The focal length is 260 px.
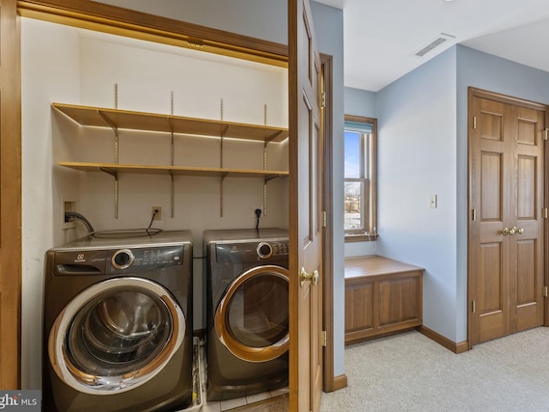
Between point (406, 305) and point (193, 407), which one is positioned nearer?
point (193, 407)

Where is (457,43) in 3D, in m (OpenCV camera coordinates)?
(1.54, -1.36, 2.09)

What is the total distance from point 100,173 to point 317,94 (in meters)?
1.71

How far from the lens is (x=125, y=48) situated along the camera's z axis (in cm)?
210

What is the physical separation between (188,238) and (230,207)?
2.20 ft

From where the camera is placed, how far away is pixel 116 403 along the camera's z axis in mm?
1402

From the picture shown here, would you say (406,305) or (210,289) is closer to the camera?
(210,289)

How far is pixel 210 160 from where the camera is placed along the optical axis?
2312 millimetres

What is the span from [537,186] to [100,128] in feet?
13.1

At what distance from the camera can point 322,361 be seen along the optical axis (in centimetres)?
167

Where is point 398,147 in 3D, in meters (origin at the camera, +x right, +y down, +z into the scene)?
(1.36, -0.65, 2.76)

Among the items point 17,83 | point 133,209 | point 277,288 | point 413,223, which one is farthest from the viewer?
point 413,223

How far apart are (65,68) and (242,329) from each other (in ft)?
6.83

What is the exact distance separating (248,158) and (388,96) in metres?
1.81

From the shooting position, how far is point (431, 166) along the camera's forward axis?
7.68ft

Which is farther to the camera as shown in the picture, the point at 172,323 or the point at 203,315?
the point at 203,315

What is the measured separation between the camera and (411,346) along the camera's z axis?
219 centimetres

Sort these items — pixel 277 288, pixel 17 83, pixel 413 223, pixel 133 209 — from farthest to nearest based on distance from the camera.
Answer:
pixel 413 223
pixel 133 209
pixel 277 288
pixel 17 83

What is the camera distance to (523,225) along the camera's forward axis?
2375 mm

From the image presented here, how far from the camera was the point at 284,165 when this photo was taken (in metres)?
2.46

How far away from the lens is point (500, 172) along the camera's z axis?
2.26 meters

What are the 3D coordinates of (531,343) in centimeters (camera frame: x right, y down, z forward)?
(226, 121, 218)

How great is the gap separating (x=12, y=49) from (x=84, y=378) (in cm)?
155
